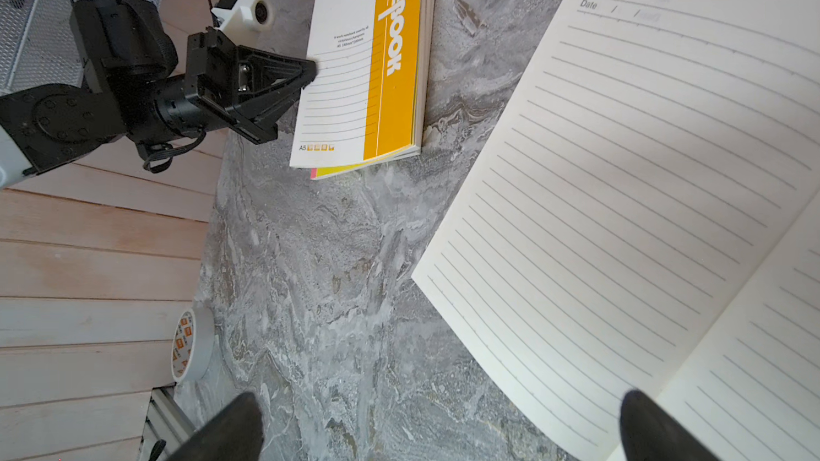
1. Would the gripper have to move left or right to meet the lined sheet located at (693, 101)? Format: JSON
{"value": "right"}
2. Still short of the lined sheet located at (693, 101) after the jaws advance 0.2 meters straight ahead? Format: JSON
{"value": false}
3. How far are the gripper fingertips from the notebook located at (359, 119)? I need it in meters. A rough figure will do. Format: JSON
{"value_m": 0.28}
